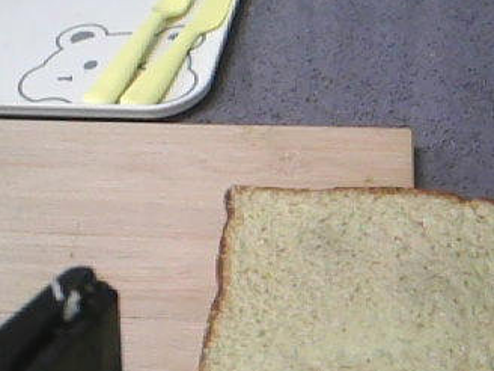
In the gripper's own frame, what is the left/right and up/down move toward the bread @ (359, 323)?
The gripper should go 2.0 centimeters to the right and 10.8 centimeters down.

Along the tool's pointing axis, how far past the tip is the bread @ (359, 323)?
14.3 centimeters.

